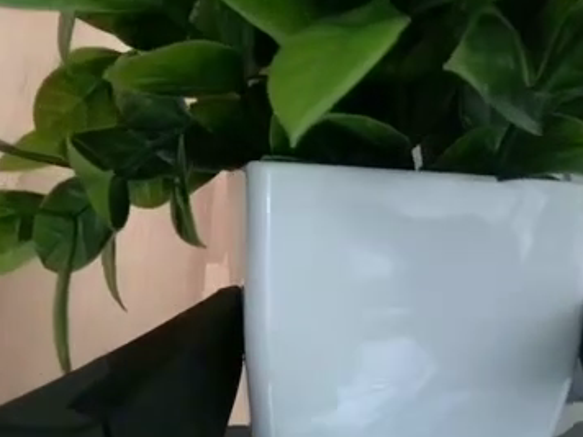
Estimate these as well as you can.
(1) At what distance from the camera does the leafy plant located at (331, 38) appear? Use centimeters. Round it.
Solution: 9 centimetres.
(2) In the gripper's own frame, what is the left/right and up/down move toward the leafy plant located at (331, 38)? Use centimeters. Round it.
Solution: 2 centimetres to the left, 5 centimetres up.
